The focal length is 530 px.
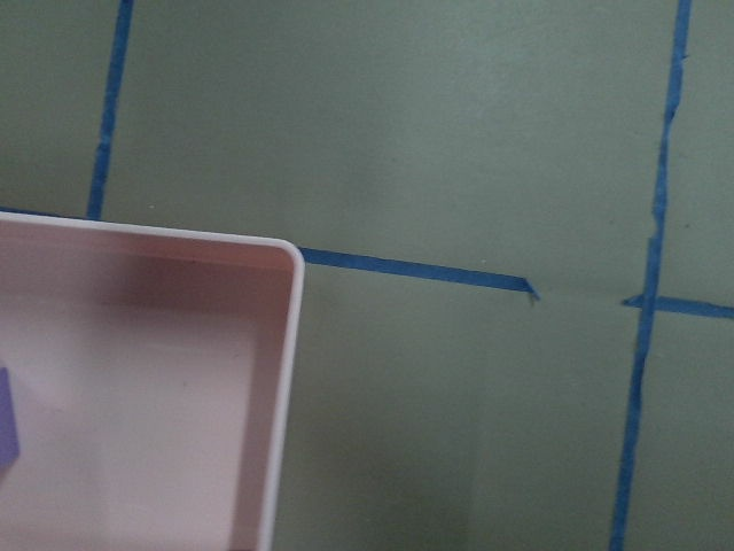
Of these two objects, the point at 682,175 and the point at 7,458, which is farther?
the point at 682,175

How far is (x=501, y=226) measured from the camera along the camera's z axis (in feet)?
1.240

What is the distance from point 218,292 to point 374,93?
7.02 inches

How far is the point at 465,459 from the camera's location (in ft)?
1.216

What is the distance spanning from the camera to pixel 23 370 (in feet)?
1.185

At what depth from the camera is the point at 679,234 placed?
38.1cm

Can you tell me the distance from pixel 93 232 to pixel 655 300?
0.367m

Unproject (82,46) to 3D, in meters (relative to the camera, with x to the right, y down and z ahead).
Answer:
(-0.203, -0.161, 0.374)

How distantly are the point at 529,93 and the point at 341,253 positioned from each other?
178mm

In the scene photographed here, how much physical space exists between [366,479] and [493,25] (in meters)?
0.335

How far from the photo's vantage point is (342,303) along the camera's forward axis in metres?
0.372

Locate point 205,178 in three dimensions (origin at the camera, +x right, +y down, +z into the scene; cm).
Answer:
(-11.4, -6.7, 37.3)

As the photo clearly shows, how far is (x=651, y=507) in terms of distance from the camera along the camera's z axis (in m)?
0.373

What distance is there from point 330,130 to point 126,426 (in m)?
0.249

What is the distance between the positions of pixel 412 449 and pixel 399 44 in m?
0.288

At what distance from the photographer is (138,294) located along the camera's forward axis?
365mm

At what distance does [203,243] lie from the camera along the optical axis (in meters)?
0.287

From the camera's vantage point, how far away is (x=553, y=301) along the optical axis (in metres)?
0.377

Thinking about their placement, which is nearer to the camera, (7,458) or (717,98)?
(7,458)

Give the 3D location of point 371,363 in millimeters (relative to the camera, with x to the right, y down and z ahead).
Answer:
(2, 63, 371)
